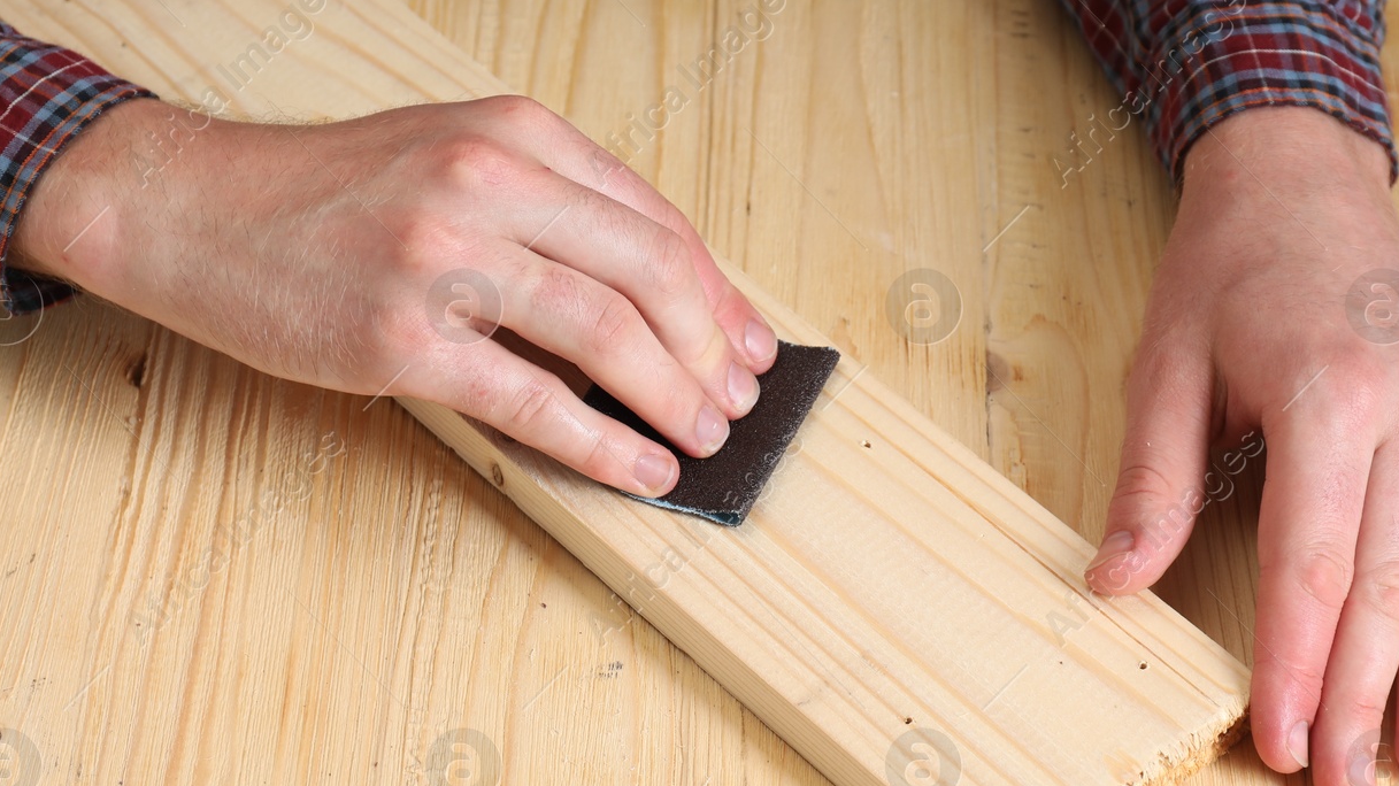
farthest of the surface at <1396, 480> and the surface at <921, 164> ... the surface at <921, 164>
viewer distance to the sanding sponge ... 69.8 cm
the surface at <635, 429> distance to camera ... 69.1 cm
